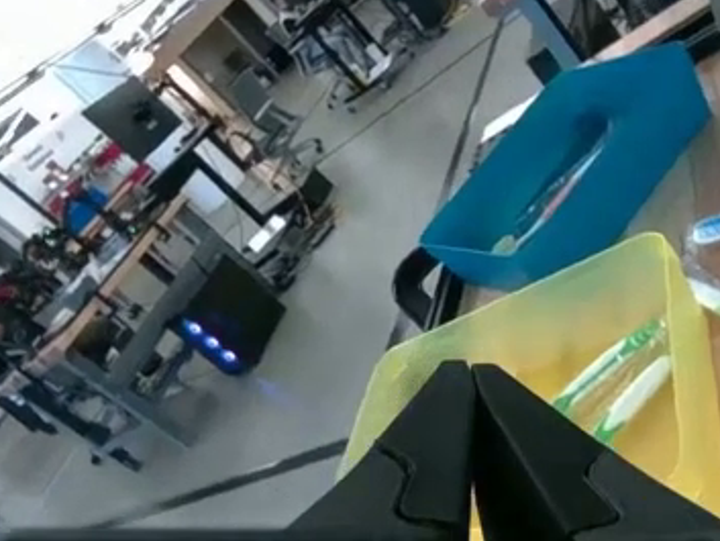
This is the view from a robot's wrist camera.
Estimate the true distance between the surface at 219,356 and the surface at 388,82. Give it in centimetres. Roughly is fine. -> Straight line: 337 centimetres.
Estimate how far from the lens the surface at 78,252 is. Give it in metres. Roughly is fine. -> I'd estimate 3.86 metres.
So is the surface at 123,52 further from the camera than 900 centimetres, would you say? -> No.
